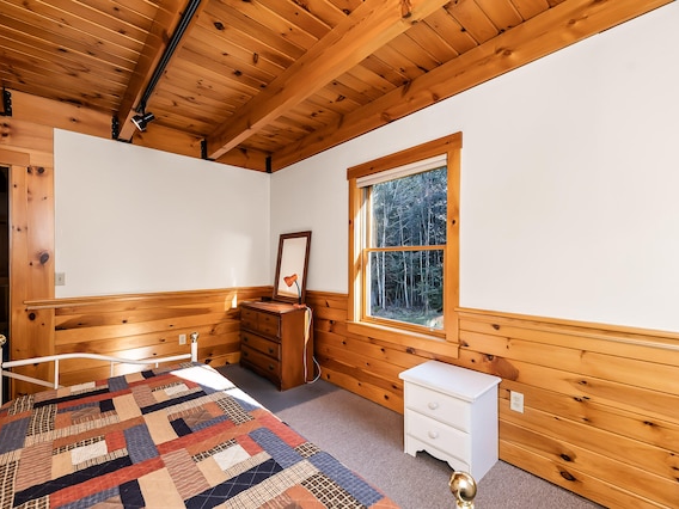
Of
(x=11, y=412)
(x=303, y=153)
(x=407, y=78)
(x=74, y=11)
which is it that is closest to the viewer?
(x=11, y=412)

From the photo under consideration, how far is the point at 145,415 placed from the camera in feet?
4.96

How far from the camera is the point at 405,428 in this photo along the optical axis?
213 centimetres

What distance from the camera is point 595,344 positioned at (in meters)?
1.73

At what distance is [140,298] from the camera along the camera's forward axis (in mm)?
3103

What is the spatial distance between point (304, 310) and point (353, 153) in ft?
5.38

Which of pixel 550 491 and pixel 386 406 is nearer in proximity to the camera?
pixel 550 491

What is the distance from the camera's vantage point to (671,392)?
153 centimetres

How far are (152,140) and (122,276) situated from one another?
1.41 m

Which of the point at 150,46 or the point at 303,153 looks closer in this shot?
the point at 150,46

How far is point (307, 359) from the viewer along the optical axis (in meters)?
3.31

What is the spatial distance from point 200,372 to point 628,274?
8.27 feet

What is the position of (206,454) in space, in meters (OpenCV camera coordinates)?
(-0.52, 0.77, 1.22)

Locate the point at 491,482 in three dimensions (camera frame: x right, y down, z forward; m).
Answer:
(0.87, 1.30, 1.85)

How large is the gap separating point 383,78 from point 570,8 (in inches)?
46.2

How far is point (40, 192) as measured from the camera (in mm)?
2626

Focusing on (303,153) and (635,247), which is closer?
(635,247)

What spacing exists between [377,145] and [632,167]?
5.77ft

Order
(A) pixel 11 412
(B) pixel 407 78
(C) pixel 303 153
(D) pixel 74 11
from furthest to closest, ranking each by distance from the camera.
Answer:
(C) pixel 303 153, (B) pixel 407 78, (D) pixel 74 11, (A) pixel 11 412

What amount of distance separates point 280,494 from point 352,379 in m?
2.12

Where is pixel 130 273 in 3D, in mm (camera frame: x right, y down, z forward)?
(-2056, 183, 3079)

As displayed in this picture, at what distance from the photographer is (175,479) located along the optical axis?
1067 millimetres

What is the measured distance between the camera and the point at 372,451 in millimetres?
2140
